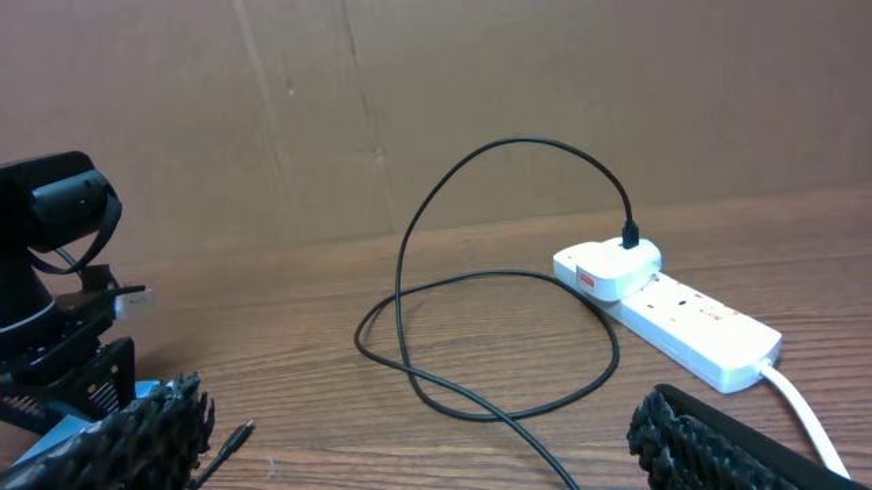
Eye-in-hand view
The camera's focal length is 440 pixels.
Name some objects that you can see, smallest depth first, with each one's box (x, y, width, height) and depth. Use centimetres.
- white plug adapter: [553, 238, 229, 155]; 31.0 cm
- black cable: [188, 419, 67, 71]; 34.3 cm

